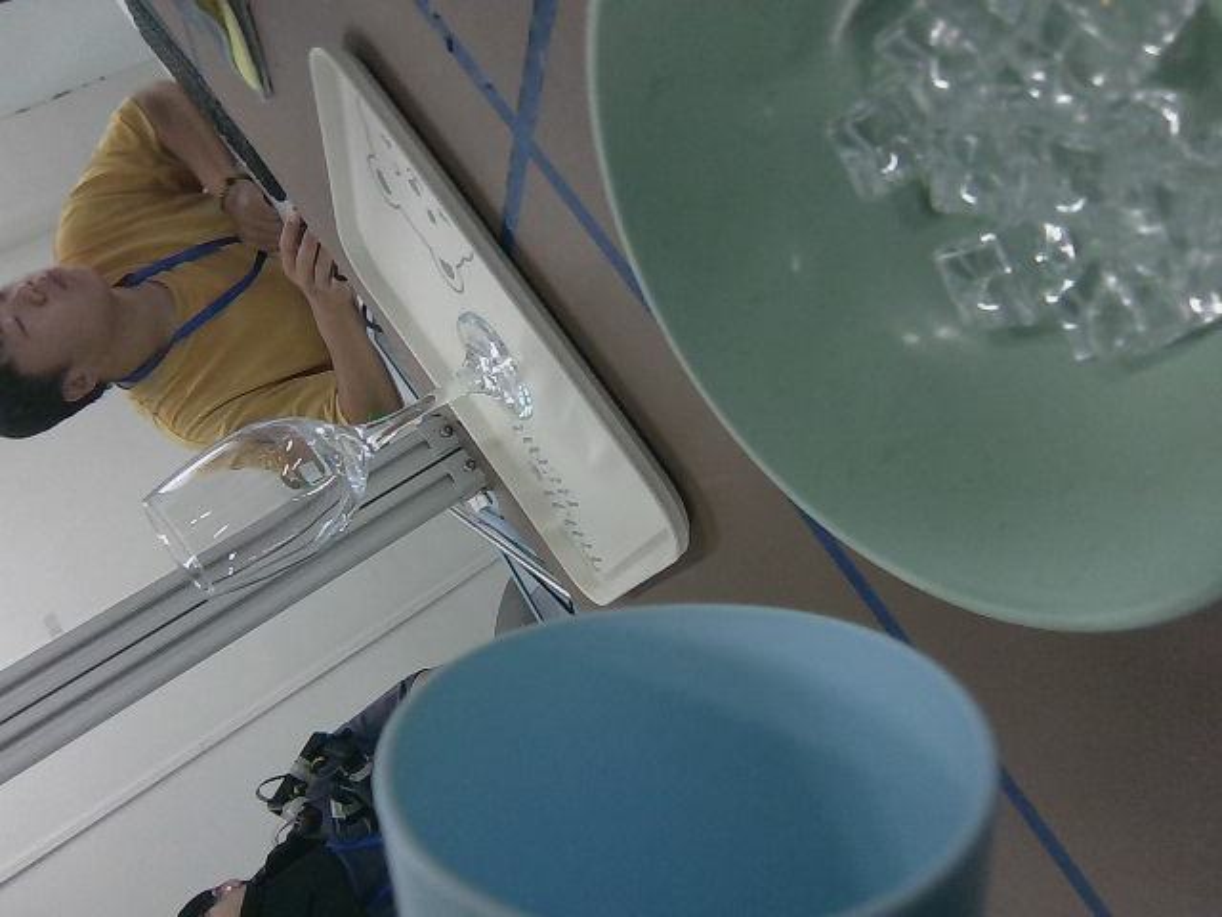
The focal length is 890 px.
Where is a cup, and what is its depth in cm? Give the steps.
Pixel: (545, 774)
Opposite edges: (377, 761), (995, 761)
Apparent span = 995 - 377 = 618 px
True span: about 10.0 cm
Distance from the camera = focal length * true span / apparent span = 890 * 10.0 / 618 = 14.4 cm
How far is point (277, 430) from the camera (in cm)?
45.9
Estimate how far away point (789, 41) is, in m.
0.177
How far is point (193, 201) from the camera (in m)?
1.448
